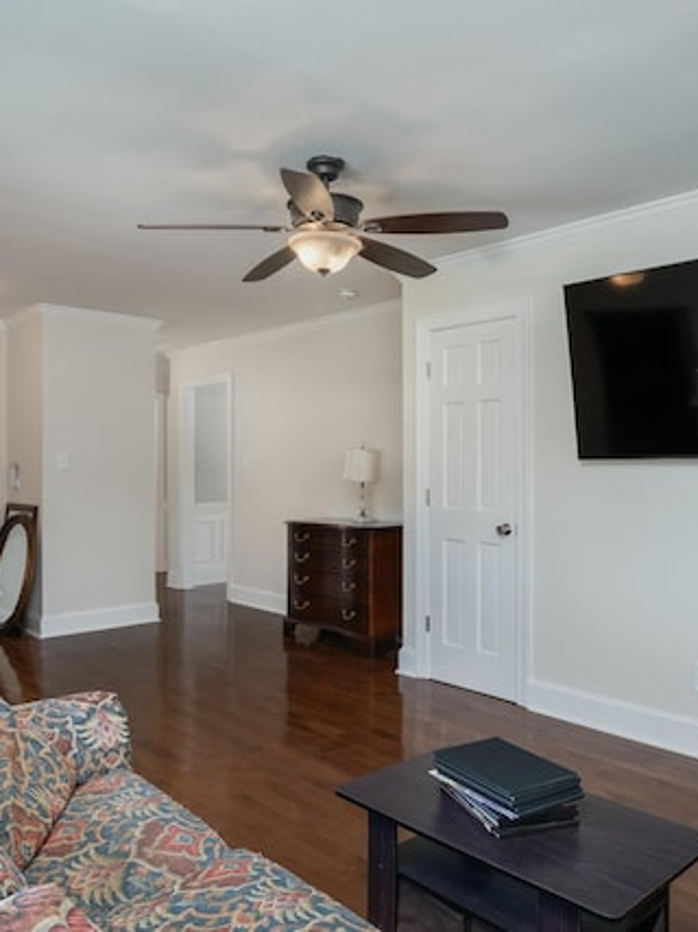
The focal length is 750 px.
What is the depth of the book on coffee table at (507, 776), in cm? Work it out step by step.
Edges: (445, 747), (571, 803)
Real size ≈ 32.9 cm
Apparent size = √((571 − 445)² + (803 − 747)²) = 138 px
Depth = focal length × real size ÷ apparent size = 750 × 32.9 ÷ 138 = 178.8 cm
